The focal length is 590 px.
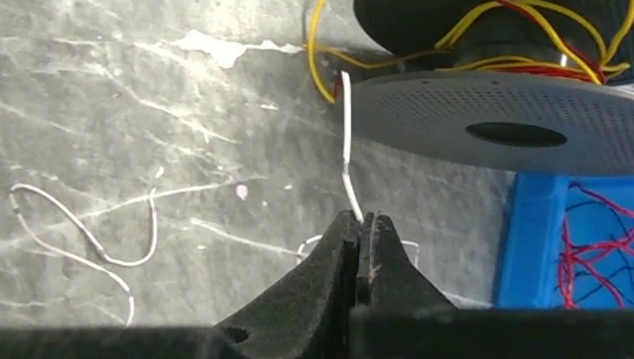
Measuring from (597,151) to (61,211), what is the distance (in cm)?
27.6

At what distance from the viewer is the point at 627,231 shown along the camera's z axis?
1.641 feet

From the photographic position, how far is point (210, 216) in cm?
33.7

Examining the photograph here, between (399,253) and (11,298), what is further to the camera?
(11,298)

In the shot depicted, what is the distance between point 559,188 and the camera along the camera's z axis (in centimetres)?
39.4

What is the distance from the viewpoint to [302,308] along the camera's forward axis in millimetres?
85

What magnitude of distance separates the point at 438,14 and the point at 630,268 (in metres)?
0.34

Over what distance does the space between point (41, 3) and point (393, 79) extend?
179mm

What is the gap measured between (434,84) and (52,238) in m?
0.20

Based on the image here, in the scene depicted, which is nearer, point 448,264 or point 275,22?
point 275,22

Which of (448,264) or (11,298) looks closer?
(11,298)

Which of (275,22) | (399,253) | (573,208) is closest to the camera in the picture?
(399,253)

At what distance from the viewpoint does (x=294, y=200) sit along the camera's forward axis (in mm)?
361

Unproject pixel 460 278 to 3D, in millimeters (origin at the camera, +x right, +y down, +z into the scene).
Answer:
(104, 71, 421)

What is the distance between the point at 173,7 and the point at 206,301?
0.16 metres

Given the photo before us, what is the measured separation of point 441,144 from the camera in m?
0.36

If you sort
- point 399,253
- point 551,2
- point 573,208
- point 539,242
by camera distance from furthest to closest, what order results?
point 573,208
point 539,242
point 551,2
point 399,253

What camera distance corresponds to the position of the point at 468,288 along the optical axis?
424 millimetres

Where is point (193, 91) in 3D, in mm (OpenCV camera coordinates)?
(-67, -49, 334)

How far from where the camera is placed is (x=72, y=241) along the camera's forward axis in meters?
0.30

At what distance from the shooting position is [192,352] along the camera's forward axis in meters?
0.03

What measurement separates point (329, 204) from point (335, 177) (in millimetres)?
17

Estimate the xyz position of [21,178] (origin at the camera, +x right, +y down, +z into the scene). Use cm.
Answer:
(-13.8, -0.1, 29.5)
